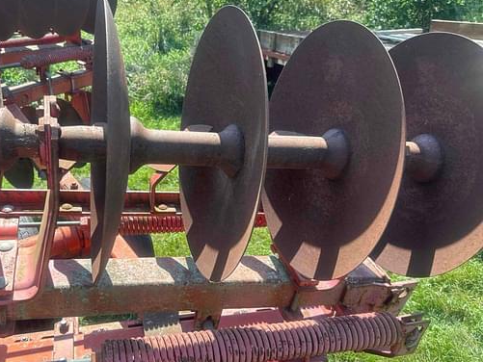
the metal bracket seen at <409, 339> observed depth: 4 feet
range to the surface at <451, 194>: 4 feet
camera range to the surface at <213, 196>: 4 feet
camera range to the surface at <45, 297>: 4 feet
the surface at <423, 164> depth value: 4 feet
